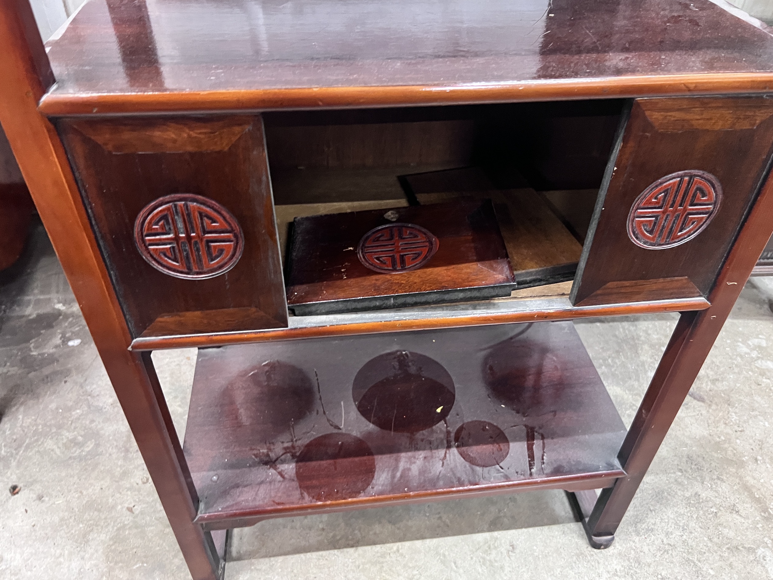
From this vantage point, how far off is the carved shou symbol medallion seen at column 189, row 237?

78.3 centimeters.

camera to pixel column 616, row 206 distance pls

81.9 centimeters.

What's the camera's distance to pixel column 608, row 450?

114.0 centimeters.

